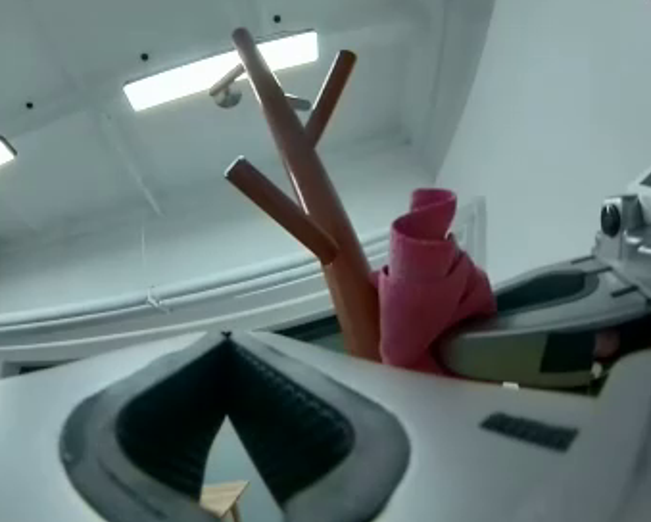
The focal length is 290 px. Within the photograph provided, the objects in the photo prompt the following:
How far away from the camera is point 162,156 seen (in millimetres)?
2054

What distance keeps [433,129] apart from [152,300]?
8.851 feet

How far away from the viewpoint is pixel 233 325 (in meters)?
2.150

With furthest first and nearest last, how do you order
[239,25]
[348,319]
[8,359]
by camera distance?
[8,359]
[239,25]
[348,319]

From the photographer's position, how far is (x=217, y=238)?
228.9 cm

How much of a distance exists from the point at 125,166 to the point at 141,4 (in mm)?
1362

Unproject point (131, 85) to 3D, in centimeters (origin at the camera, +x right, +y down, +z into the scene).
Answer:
(-98.6, -92.8, 110.8)

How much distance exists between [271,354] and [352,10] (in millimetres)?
2394

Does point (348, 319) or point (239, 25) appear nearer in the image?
point (348, 319)

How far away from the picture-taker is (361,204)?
2.486m

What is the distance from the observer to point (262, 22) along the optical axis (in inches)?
59.01

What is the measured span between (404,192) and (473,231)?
0.641 meters

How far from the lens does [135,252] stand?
86.27 inches

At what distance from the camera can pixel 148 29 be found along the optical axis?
120.0 centimetres

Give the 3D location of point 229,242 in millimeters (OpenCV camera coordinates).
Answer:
(-766, -134, 2280)

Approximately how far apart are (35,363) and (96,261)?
1.337 m

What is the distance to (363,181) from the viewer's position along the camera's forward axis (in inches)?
101.84

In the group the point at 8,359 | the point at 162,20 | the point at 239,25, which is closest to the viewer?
the point at 162,20

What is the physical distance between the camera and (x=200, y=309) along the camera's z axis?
6.873 ft

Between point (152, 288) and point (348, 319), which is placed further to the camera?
point (152, 288)

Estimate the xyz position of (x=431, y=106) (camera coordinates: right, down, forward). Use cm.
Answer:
(99.9, -128.5, 240.3)

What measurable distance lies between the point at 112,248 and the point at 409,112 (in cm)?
308.1

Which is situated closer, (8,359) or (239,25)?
(239,25)
